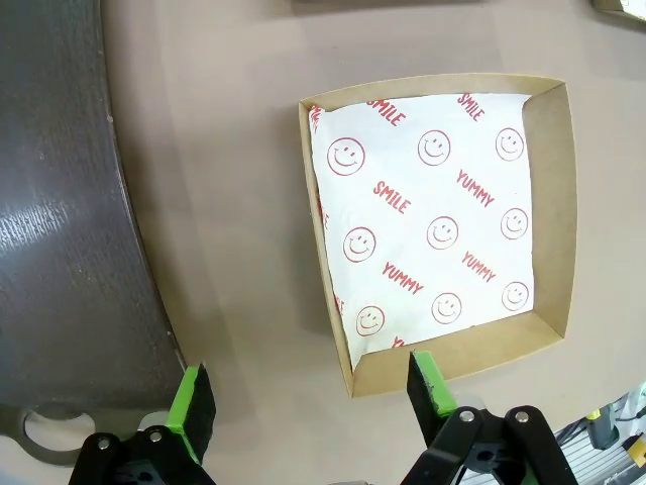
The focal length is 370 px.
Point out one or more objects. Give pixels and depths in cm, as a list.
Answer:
- empty lined box (434, 222): 18.5 cm
- dark grey mat (49, 203): 16.3 cm

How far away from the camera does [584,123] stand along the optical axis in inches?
6.89

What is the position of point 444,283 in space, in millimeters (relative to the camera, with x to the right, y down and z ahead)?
(71, 19, 195)

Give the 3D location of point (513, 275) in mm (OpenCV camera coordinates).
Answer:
(117, 15, 197)

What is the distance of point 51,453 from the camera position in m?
0.19

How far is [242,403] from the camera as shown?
0.681 feet

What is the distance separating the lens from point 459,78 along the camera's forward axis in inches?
5.55

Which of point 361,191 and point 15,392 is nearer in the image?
point 361,191

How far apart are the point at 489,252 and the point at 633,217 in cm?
13.6

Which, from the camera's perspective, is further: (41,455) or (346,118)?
(41,455)

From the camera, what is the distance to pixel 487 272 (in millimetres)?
196

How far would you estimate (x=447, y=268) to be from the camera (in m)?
0.19

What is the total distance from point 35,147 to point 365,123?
17.7 centimetres

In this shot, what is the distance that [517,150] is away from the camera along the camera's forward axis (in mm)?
176

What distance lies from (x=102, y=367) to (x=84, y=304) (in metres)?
0.04

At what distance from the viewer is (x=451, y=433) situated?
0.281 ft

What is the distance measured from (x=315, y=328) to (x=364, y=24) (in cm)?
16.0

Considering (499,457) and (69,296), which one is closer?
(499,457)
